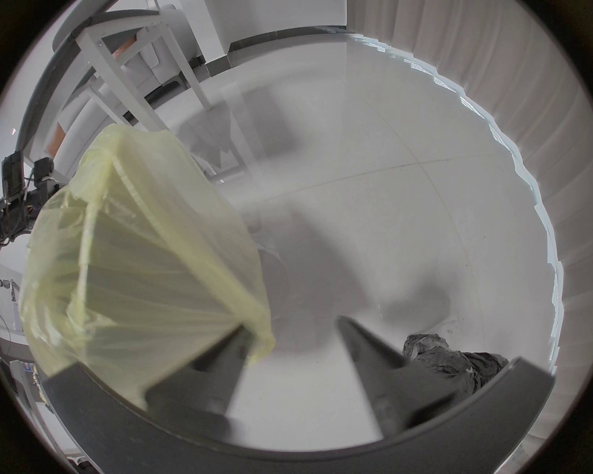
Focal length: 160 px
What's the 3D distance the surface at <347, 189> to the surface at <351, 210>?
1. 0.114 meters
2. 0.071 meters
3. 0.045 meters
=> 3
Which lies at the greater depth: the surface at <306, 155> or the surface at <388, 306>?
1. the surface at <388, 306>
2. the surface at <306, 155>
=> 2
How far away from the viewer does the surface at <429, 203> sit?
1. 0.140 meters
2. 0.482 meters
3. 0.894 meters
4. 0.260 meters
=> 4
